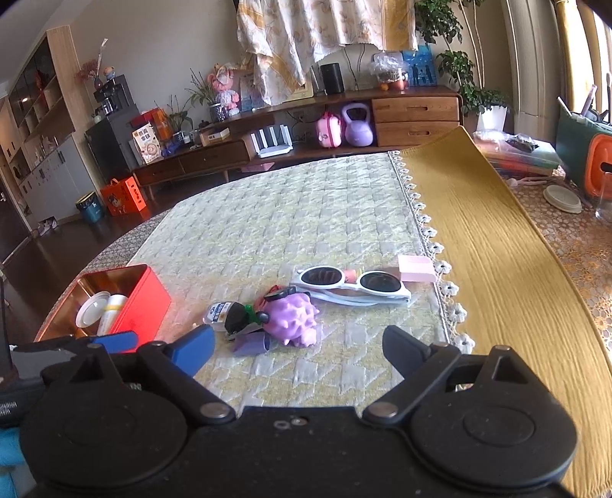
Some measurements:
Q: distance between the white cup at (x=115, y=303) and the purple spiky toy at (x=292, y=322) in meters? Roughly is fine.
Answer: 0.23
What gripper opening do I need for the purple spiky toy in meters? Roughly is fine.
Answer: 0.04
